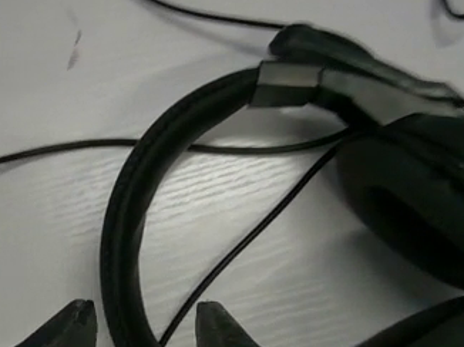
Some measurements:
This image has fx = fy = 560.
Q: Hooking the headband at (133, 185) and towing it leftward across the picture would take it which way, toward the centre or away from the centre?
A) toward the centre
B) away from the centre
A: B) away from the centre
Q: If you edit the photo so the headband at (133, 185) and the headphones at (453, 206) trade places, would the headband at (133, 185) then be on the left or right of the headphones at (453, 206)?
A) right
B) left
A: A) right
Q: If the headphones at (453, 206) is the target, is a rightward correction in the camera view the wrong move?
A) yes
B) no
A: B) no
